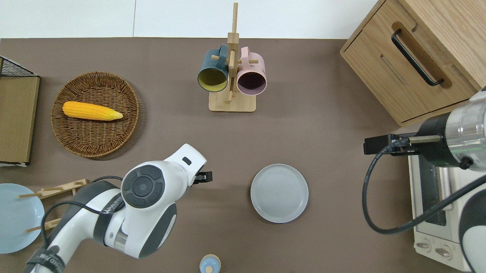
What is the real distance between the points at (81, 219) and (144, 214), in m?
0.115
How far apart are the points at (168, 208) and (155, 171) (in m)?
0.082
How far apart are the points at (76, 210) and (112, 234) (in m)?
0.073
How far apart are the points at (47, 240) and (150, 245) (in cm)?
15.5
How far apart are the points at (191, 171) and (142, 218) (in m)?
0.158
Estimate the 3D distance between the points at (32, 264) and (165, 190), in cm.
21.1
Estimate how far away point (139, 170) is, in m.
0.431
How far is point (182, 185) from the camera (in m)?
0.528
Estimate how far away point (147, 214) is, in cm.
42.8
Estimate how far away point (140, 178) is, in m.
0.426
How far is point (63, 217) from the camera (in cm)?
44.0
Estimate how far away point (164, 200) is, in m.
0.438
